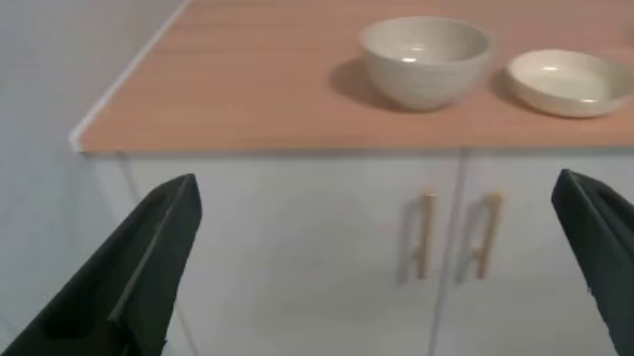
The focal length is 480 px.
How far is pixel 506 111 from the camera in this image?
49.1cm

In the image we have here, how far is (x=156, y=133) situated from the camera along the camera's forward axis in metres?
0.475

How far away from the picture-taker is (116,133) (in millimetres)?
487

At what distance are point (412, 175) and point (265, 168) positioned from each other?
0.146m

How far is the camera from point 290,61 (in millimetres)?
610

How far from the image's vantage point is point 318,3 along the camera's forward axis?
0.775 metres

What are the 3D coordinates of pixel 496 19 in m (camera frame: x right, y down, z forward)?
(0.265, -0.232, 0.706)

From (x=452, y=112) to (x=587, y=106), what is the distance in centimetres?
13.2

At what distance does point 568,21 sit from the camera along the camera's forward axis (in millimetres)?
695

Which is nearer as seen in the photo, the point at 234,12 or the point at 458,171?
the point at 458,171

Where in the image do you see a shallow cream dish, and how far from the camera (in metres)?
(571, 83), 0.540 metres

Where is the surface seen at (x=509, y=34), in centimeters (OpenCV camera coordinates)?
(26.7, -19.7, 66.1)

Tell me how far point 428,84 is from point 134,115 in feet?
0.977

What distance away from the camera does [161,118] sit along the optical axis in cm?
49.5

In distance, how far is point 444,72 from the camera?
46.3cm

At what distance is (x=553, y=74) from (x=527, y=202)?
0.548 feet

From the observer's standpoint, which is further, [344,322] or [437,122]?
[344,322]

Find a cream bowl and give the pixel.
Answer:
[424,59]
